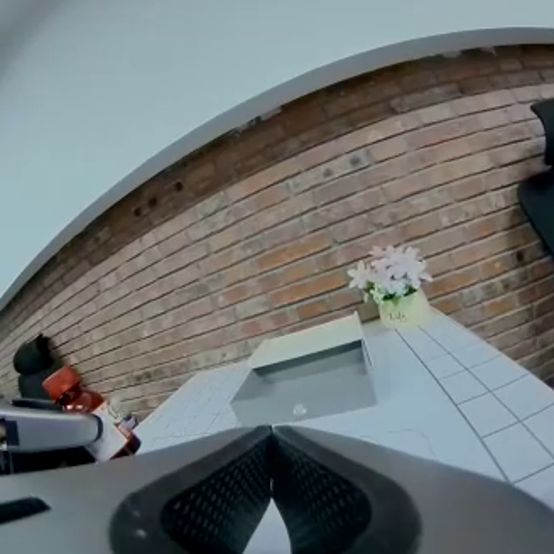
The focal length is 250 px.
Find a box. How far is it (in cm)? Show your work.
Pixel: (311, 372)
Edge pixels: (241, 387), (369, 358)
Apparent size = sqrt((369 - 241)**2 + (387 - 358)**2) = 131 px
True size ~ 26.4 cm
Depth = focal length * true size / apparent size = 250 * 26.4 / 131 = 50.4 cm
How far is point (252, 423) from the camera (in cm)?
43.1
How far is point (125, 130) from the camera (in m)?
0.64
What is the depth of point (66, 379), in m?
0.19
